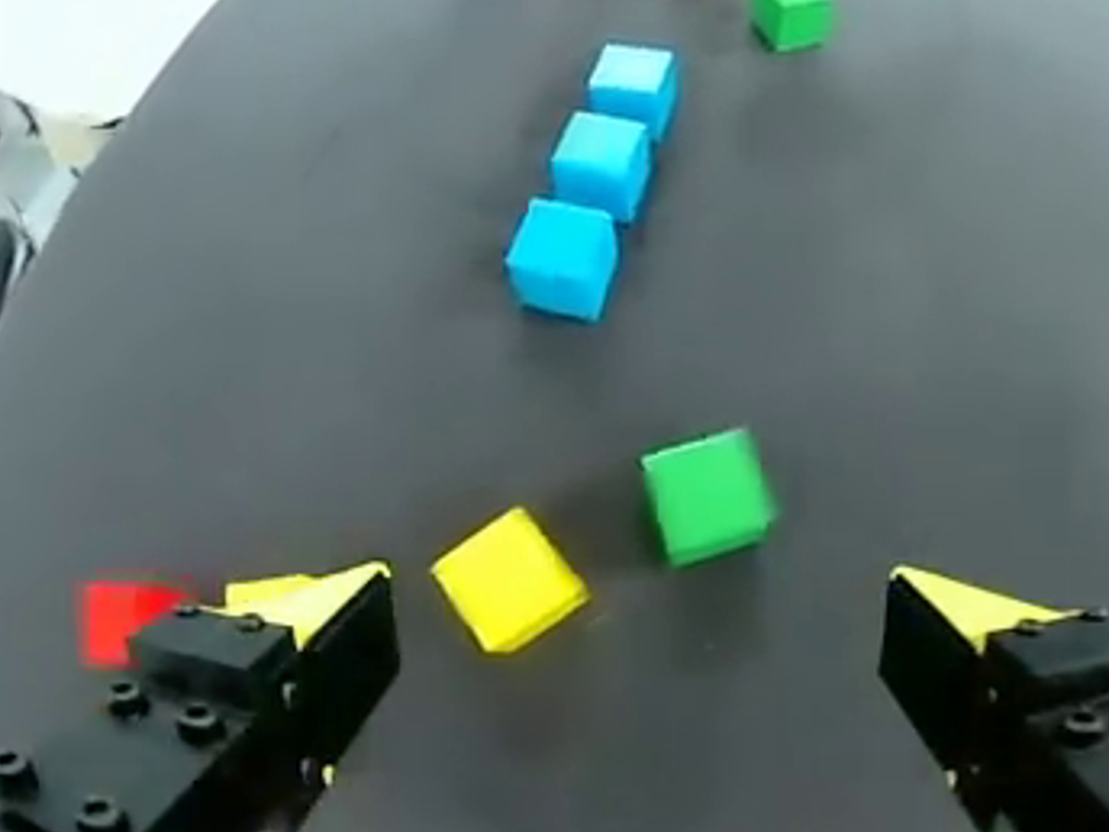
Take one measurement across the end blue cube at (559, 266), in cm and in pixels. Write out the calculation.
True span ~ 3.9 cm
Edges: (549, 310), (576, 203)
Span in pixels = sqrt((576 - 549)**2 + (310 - 203)**2) = 110 px
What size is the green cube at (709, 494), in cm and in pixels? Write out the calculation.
True span ~ 3.3 cm
Edges: (695, 443), (726, 552)
Span in pixels = sqrt((726 - 695)**2 + (552 - 443)**2) = 113 px
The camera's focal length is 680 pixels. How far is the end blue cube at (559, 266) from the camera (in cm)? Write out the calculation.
Distance from the camera = focal length * true span / span in pixels = 680 * 3.9 / 110 = 24.1 cm
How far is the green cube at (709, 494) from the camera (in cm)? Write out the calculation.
Distance from the camera = focal length * true span / span in pixels = 680 * 3.3 / 113 = 19.9 cm
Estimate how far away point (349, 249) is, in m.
0.271
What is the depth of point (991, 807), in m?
0.061
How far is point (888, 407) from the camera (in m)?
0.231
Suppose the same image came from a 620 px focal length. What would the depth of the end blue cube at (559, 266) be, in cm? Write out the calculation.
Distance from the camera = focal length * true span / span in pixels = 620 * 3.9 / 110 = 22.0 cm
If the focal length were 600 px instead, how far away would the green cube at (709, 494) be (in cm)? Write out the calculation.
Distance from the camera = focal length * true span / span in pixels = 600 * 3.3 / 113 = 17.5 cm
